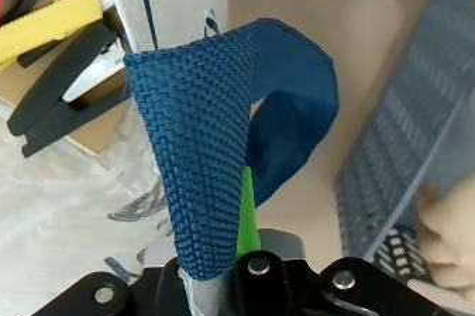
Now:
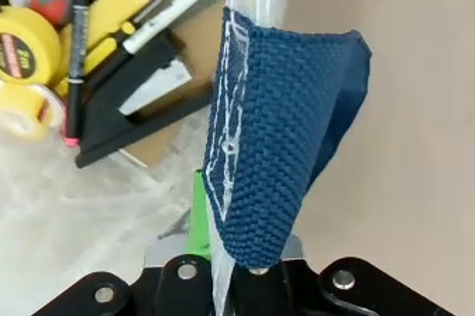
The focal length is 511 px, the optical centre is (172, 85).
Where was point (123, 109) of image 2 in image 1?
[65, 96]
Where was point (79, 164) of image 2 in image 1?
[26, 153]
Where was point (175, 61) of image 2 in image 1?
[114, 46]
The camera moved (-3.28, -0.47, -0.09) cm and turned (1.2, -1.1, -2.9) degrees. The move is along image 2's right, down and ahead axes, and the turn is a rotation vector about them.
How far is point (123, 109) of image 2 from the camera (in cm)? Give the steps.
Same point in image 1: (65, 96)
Lens distortion: small
With the camera's turn undone = (65, 96) rotated by (-1.2, 1.1, 2.9) degrees = (74, 101)
Shift in x = 74 − 123 = -49 px
Pixels from centre = 74 − 172 = -98 px
Depth = (focal length × move right − pixels from centre × move ahead) ÷ shift = (511 × (-3.28) − (-98) × (-0.09)) ÷ (-49) = (-1676.08 − 8.82) ÷ (-49) = -1684.9 ÷ (-49) = 34.4 cm
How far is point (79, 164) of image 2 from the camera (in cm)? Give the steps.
Same point in image 1: (26, 153)
Lens distortion: small
With the camera's turn undone = (26, 153) rotated by (-1.2, 1.1, 2.9) degrees = (33, 156)
Shift in x = 33 − 79 = -46 px
Pixels from centre = 33 − 172 = -139 px
Depth = (focal length × move right − pixels from centre × move ahead) ÷ shift = (511 × (-3.28) − (-139) × (-0.09)) ÷ (-46) = (-1676.08 − 12.51) ÷ (-46) = -1688.59 ÷ (-46) = 36.7 cm
